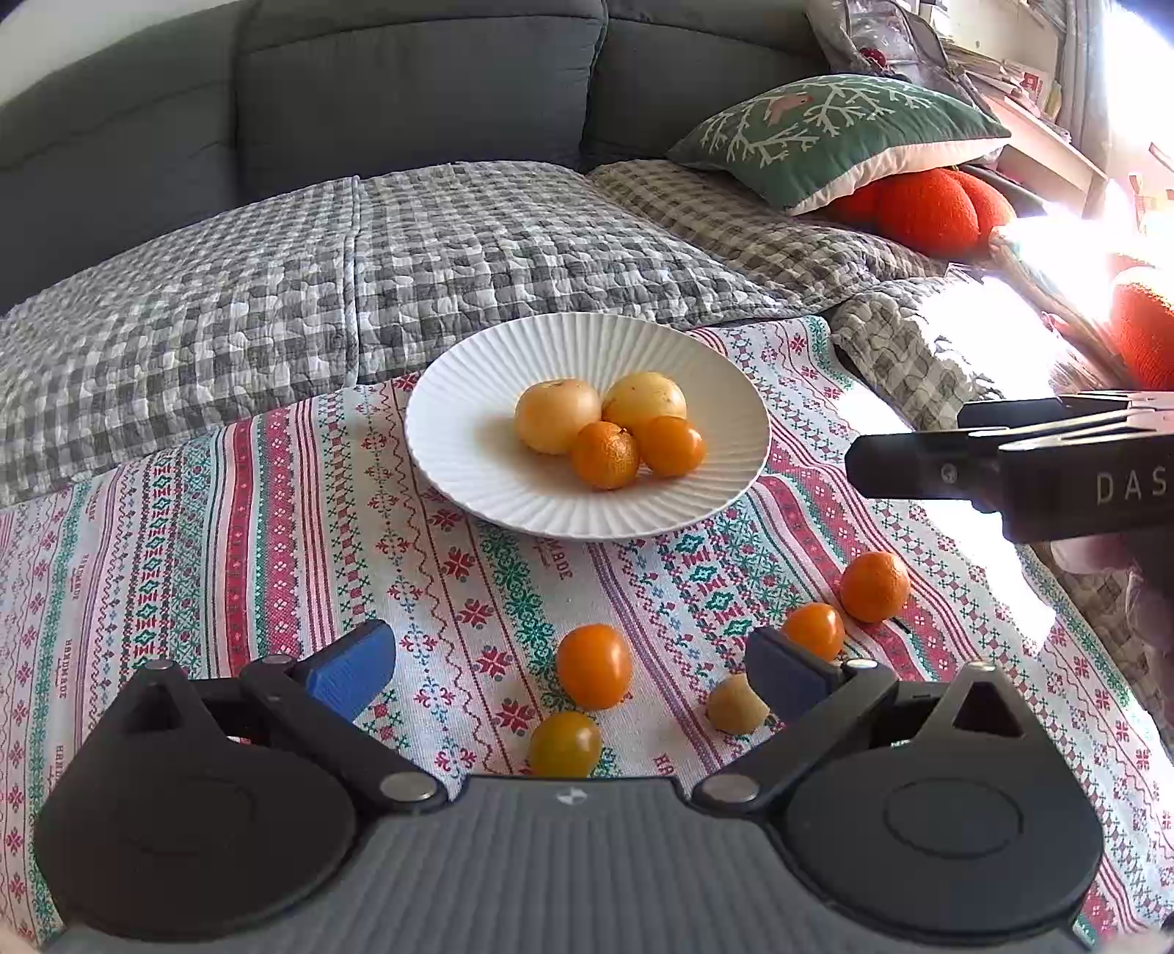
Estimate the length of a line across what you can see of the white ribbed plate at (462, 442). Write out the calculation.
True size ≈ 20.8 cm
Edge pixels: (406, 426), (768, 426)
Size in the image = 768 − 406 = 362 px
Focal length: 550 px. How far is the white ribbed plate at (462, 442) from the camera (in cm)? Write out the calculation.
Depth = focal length × true size / size in the image = 550 × 20.8 / 362 = 31.6 cm
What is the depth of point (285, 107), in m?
0.589
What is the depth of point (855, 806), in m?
0.050
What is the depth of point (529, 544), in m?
0.277
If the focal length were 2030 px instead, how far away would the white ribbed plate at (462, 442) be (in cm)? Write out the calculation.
Depth = focal length × true size / size in the image = 2030 × 20.8 / 362 = 116.6 cm
